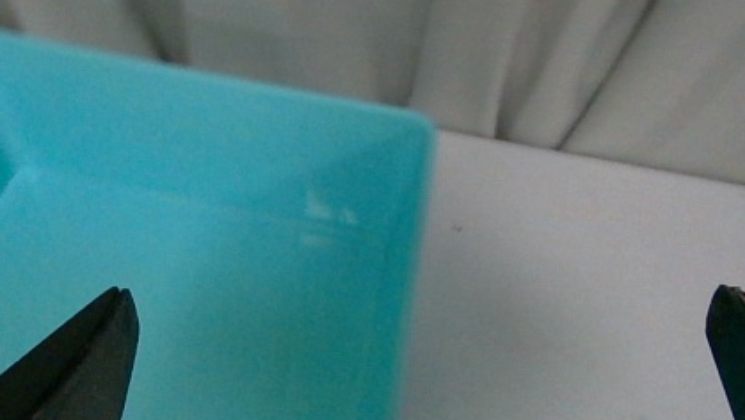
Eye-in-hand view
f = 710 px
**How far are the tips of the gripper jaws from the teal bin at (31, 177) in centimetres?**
36.1cm

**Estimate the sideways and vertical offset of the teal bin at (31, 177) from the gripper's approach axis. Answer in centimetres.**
19.1cm left, 15.1cm down

